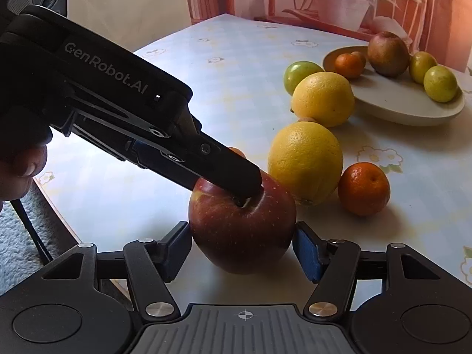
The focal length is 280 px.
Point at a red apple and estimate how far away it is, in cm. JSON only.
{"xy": [243, 239], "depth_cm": 11.8}
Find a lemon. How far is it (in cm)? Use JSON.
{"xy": [305, 159], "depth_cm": 17.6}
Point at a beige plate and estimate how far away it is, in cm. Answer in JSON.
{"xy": [400, 100], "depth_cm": 29.3}
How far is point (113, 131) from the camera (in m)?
0.163
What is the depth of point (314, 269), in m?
0.095
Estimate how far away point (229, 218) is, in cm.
11.9
